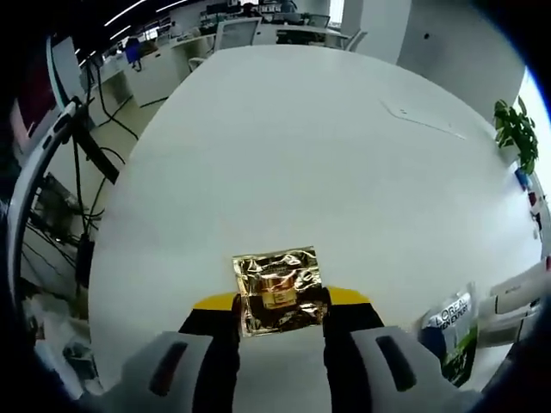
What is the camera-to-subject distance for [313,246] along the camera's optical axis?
0.145 meters

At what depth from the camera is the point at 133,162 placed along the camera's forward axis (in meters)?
0.205

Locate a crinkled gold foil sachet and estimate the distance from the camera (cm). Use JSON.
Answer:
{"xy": [277, 289], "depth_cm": 11.9}

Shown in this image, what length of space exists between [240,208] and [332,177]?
97mm

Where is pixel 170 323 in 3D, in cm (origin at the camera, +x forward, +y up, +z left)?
(11.0, -10.0, 9.2)

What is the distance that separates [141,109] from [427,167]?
3026 mm

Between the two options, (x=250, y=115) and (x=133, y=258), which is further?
(x=250, y=115)

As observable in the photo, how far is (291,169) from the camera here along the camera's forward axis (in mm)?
185

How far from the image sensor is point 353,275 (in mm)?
131

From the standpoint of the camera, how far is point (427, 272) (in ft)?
0.413

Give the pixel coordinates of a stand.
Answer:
[96, 153]

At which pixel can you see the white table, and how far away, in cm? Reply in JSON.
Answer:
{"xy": [293, 155], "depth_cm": 19.5}

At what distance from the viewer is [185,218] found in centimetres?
15.9

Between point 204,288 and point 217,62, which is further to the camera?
point 217,62

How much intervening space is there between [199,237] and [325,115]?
0.230m

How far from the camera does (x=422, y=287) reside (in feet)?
0.392

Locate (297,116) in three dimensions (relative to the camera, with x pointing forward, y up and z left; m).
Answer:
(0.234, 0.126, -0.026)

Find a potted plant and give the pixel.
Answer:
(516, 129)

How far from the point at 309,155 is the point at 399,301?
0.573 ft

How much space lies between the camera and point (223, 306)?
0.082 m

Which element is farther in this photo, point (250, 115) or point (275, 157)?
point (250, 115)
